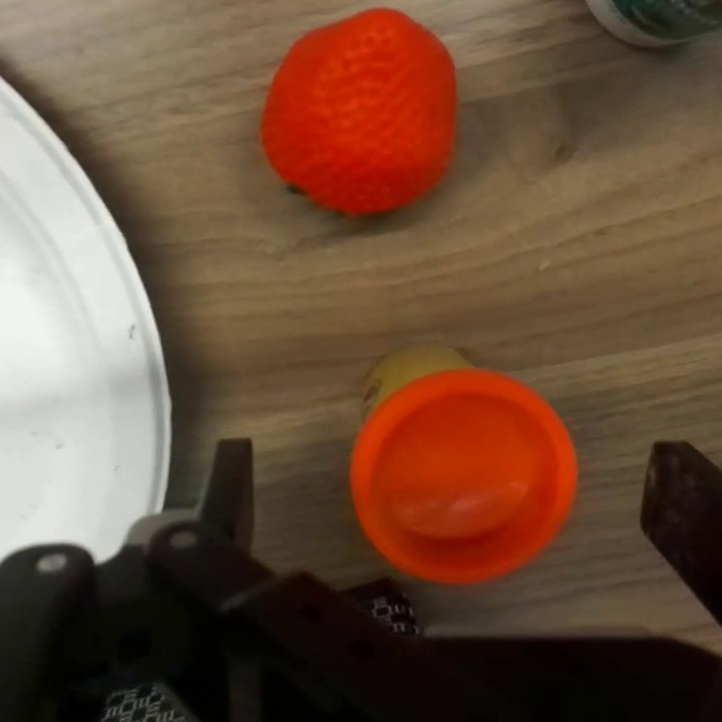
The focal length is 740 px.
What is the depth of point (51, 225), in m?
0.180
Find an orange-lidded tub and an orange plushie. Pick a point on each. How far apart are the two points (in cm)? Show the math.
Orange-lidded tub: at (462, 477), depth ≈ 16.4 cm
Orange plushie: at (360, 111), depth ≈ 15.3 cm
Difference in the image plane ≈ 8.1 cm
Depth difference = 16.4 - 15.3 = 1.1 cm
Straight-line distance = √(difference in the image plane² + depth difference²) = √(8.1² + 1.1²) = 8.2 cm
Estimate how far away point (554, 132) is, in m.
0.197
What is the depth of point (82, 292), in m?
0.185
